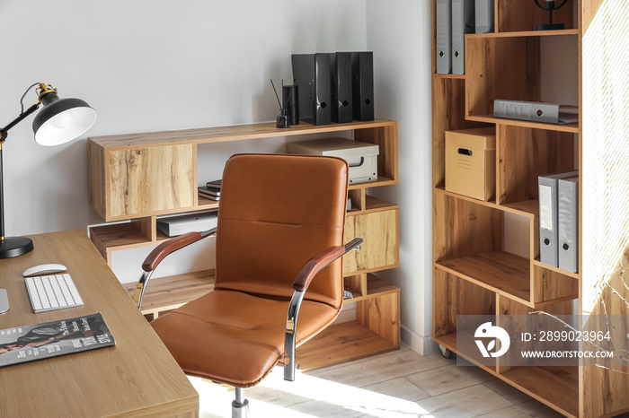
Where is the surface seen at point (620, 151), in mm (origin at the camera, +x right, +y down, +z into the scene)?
(1106, -209, 2471)

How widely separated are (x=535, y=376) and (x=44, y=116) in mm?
2228

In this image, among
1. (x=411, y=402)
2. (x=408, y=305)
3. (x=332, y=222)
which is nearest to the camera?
(x=332, y=222)

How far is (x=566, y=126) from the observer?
2461 mm

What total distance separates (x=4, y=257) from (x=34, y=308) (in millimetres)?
597

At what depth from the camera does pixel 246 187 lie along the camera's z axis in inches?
102

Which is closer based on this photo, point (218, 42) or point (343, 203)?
point (343, 203)

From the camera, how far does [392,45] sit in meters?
3.38

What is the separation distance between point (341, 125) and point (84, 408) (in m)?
2.16

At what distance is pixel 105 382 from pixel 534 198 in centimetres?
211

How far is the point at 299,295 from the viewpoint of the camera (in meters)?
2.15

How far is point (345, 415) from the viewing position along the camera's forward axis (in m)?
2.85

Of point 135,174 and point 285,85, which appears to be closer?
point 135,174

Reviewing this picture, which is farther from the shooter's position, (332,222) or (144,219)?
(144,219)

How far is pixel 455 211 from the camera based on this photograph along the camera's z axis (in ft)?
10.9

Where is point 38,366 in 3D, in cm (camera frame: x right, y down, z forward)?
(-61, 35, 151)

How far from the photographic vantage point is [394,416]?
282 centimetres

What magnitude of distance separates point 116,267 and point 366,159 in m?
1.30

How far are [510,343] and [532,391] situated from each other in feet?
0.99

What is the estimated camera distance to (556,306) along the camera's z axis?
308cm

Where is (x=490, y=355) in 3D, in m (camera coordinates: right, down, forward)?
(0.81, 0.67, 3.14)

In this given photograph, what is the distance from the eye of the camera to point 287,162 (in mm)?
2557

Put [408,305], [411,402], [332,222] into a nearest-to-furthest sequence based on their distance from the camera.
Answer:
[332,222], [411,402], [408,305]
